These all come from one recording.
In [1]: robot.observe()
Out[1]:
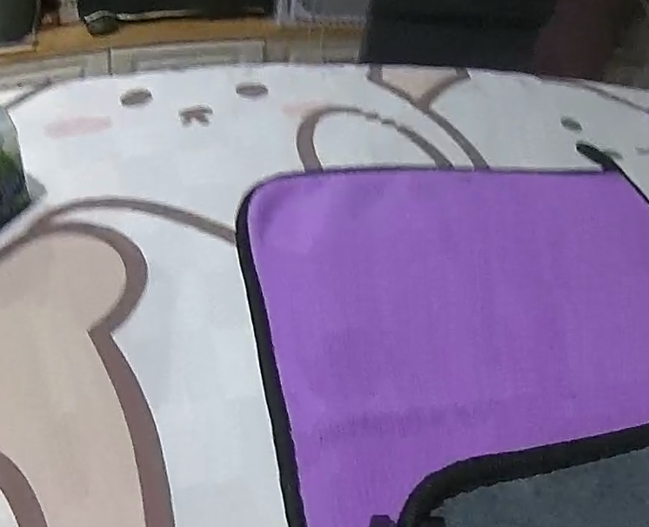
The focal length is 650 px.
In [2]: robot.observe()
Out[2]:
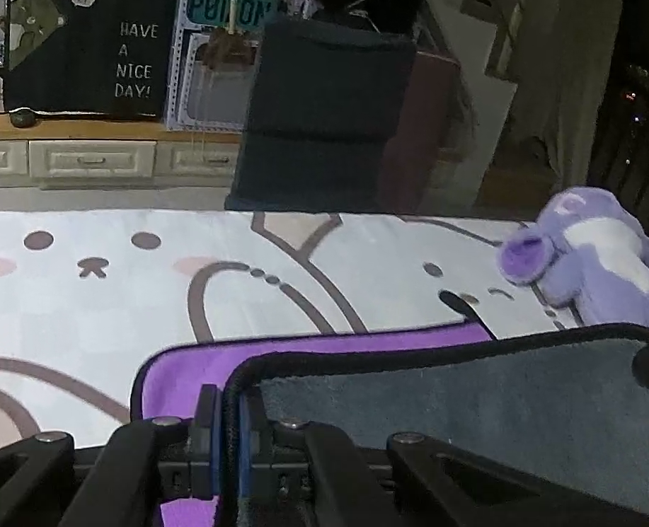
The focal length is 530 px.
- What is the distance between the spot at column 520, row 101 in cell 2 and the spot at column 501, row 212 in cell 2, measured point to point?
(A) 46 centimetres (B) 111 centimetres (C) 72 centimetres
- C
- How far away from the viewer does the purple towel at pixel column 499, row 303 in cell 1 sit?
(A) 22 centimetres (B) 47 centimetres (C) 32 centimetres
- C
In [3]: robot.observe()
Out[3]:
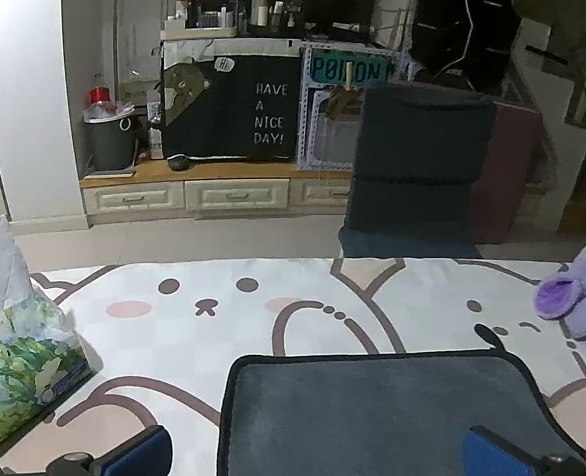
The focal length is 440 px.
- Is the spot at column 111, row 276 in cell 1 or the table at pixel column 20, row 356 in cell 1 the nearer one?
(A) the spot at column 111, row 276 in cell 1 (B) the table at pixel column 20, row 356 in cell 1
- B
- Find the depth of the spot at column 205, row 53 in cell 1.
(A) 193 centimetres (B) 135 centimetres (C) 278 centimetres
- A
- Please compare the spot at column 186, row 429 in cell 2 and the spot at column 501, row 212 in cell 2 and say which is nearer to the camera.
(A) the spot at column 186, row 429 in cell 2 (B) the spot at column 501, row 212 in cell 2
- A
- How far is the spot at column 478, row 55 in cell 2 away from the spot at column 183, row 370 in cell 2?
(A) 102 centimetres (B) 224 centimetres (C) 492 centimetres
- B
